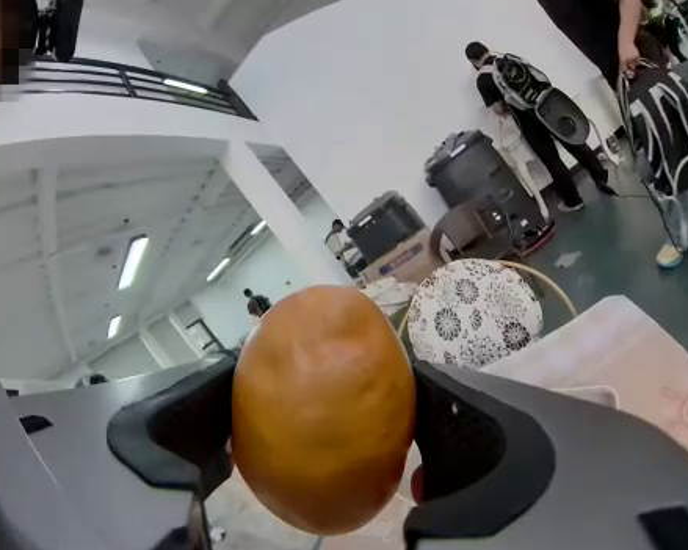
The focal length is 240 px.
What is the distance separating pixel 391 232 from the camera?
187.5cm

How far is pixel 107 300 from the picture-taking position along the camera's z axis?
8.518 ft

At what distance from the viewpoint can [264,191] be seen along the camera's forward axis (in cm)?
184.3

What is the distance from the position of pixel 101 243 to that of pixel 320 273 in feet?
7.61

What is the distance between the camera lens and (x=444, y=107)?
1.91 m

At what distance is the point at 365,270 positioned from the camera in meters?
1.88

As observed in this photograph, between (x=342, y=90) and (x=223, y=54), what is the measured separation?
3135mm

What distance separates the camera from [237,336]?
18.578 ft

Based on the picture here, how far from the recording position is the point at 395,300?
4.549 ft

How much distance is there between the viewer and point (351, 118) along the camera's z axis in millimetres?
2187

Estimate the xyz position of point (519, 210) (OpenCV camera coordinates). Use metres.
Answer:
(1.330, -0.445, 1.555)

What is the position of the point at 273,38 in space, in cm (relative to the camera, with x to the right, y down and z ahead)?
(-78.9, -289.9, 198.7)

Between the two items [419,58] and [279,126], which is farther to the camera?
[279,126]

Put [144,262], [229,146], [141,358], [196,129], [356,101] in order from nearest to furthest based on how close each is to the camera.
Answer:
1. [196,129]
2. [229,146]
3. [356,101]
4. [144,262]
5. [141,358]

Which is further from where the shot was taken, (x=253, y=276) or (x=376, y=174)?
(x=253, y=276)

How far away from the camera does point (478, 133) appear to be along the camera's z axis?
1457 mm

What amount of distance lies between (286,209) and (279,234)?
0.22m

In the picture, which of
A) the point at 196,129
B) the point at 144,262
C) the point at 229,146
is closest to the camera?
the point at 196,129

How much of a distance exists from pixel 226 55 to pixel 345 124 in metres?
3.35

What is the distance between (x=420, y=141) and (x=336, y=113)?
0.95 meters

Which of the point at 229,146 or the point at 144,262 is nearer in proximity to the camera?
the point at 229,146

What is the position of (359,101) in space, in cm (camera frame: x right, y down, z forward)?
(20.7, -180.1, 209.3)

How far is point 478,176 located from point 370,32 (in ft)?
6.41
